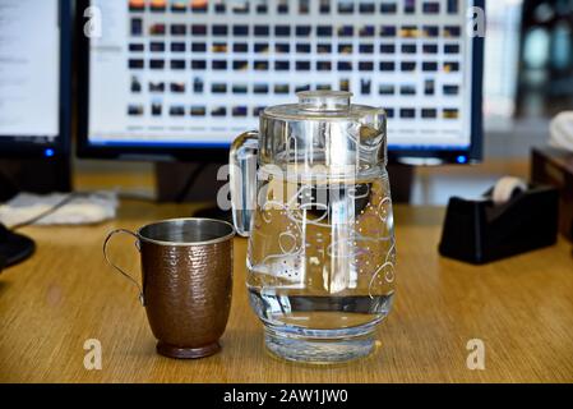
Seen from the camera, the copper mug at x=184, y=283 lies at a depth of 120 centimetres.
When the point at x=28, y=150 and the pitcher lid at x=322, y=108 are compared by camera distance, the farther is the point at x=28, y=150.
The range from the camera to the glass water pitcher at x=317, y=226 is 120 centimetres.
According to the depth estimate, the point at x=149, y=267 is 121 centimetres from the camera.
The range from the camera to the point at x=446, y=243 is 157 centimetres.
